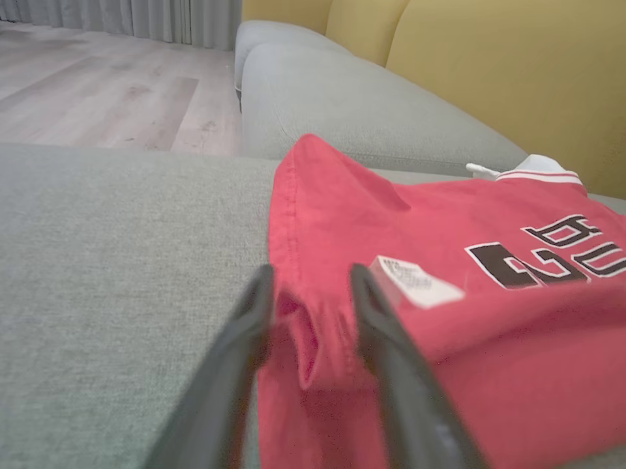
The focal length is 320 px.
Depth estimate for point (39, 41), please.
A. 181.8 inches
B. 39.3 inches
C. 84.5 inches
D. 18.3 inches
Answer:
C.
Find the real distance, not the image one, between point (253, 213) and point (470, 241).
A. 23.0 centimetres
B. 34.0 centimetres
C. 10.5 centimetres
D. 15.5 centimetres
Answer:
D.
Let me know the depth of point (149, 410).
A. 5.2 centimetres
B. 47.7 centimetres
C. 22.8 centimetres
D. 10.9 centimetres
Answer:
D.
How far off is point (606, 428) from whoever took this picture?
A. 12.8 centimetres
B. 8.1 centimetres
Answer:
A.
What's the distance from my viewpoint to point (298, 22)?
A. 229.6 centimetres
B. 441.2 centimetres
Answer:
A.
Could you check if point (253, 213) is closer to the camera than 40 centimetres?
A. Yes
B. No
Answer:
A.
